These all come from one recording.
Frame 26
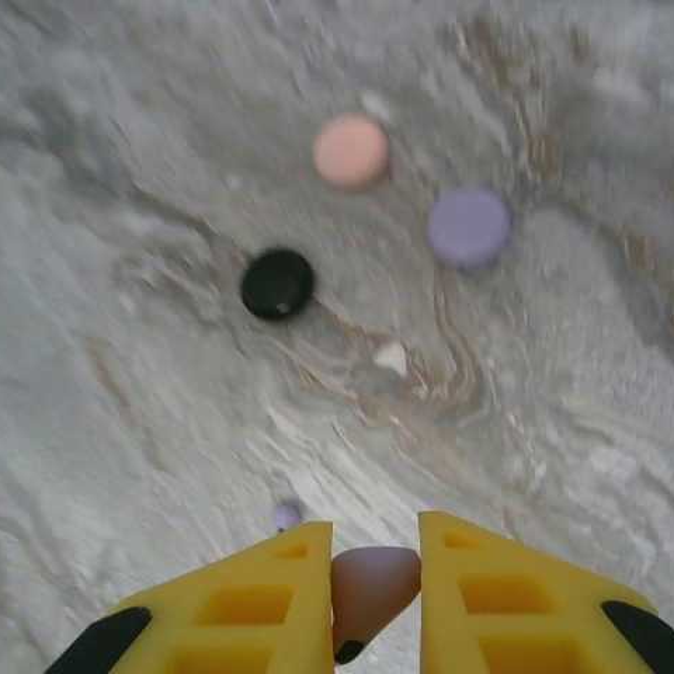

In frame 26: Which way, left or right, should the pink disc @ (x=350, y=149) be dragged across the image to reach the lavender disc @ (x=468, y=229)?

Right.

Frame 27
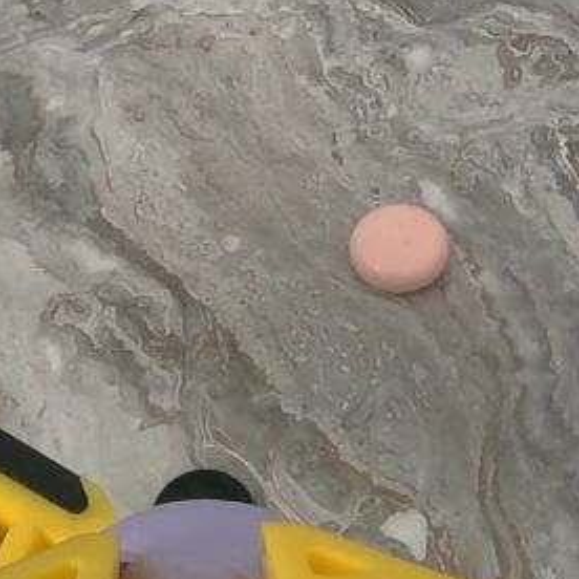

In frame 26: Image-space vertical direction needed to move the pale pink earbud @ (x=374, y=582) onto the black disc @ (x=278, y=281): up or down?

Up.

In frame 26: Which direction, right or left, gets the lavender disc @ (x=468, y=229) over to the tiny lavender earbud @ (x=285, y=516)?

Left.

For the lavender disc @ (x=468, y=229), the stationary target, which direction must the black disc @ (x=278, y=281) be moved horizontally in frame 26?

Right.

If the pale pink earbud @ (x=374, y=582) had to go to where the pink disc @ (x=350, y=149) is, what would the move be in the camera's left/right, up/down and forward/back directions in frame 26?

1.3 centimeters left, 16.4 centimeters up, 26.3 centimeters forward.

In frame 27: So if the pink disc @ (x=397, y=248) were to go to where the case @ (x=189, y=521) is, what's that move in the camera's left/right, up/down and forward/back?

10.7 centimeters left, 3.7 centimeters down, 31.4 centimeters back.

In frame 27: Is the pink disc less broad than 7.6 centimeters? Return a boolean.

True

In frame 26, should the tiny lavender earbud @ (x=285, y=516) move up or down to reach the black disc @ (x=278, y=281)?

Up.

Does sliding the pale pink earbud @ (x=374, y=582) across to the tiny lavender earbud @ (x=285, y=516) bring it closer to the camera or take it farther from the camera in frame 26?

Farther.

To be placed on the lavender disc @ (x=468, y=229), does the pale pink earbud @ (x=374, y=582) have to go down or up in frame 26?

Up.

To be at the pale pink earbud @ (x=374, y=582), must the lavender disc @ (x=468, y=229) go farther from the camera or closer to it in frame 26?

Closer.

